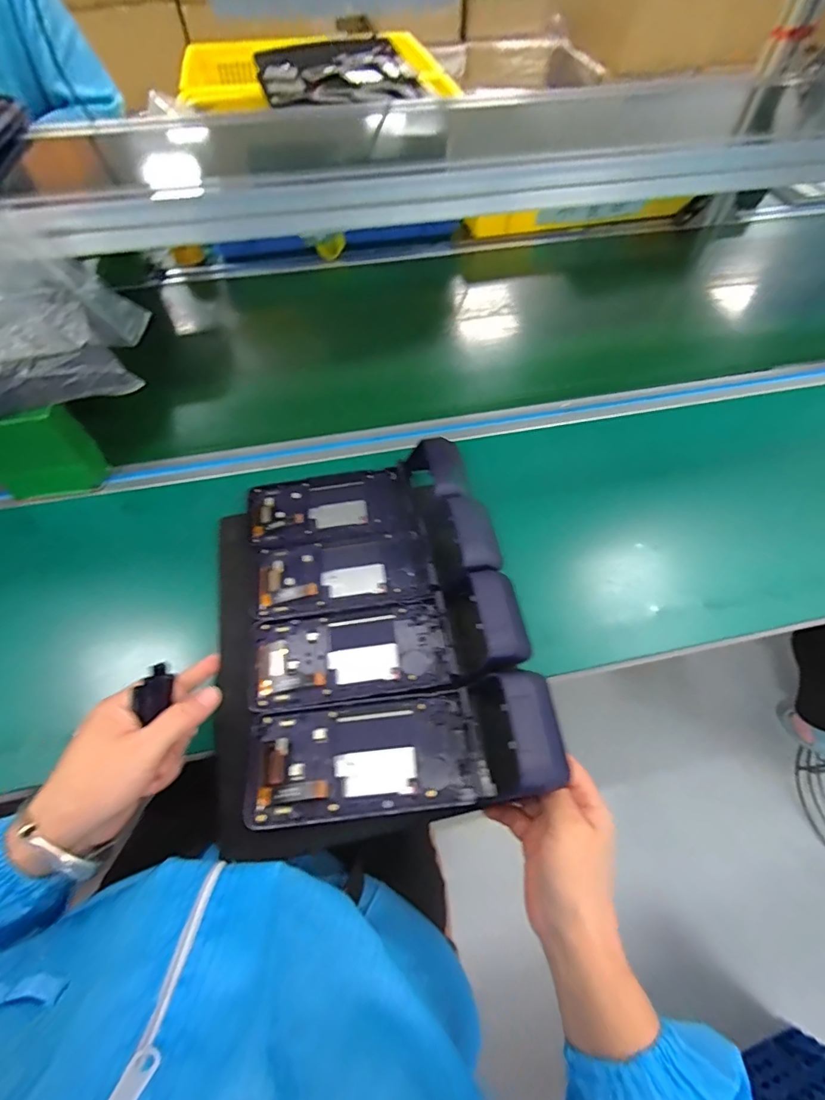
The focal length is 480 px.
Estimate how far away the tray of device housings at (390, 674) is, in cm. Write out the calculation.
Edges: (304, 479), (396, 831)
Actual size ~ 31.3 cm
Size in pixels = sqrt((396 - 304)**2 + (831 - 479)**2) = 364 px
Distance = focal length * actual size / size in pixels = 480 * 31.3 / 364 = 41.3 cm
